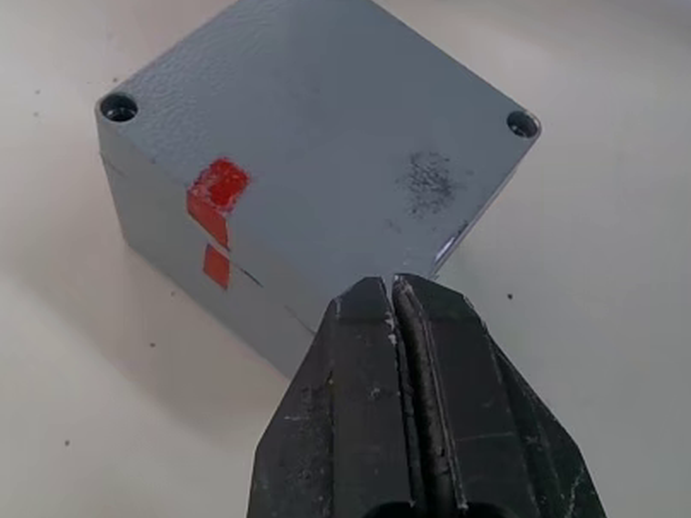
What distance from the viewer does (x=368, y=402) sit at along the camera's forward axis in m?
0.067

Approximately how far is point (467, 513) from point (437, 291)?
1.25 inches

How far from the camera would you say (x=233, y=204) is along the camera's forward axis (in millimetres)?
136

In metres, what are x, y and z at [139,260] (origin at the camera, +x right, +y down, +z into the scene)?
(-0.057, 0.000, 0.185)

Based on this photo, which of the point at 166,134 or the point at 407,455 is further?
the point at 166,134

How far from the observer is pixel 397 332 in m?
0.078

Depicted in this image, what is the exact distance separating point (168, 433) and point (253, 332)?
0.033 m

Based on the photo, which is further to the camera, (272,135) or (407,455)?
(272,135)

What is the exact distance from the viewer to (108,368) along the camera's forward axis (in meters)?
0.171

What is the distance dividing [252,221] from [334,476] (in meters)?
0.080

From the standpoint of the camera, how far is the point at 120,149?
0.143 m

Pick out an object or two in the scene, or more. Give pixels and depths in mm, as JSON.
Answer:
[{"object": "small grey plastic box", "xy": [291, 206], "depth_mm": 138}]

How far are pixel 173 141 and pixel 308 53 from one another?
0.132ft

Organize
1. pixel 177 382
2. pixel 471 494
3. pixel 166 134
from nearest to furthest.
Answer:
pixel 471 494 → pixel 166 134 → pixel 177 382

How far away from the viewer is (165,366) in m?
0.174

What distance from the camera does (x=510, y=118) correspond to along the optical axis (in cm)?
16.0

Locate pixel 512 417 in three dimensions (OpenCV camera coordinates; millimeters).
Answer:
(16, 15, 66)

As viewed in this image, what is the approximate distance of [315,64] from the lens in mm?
156
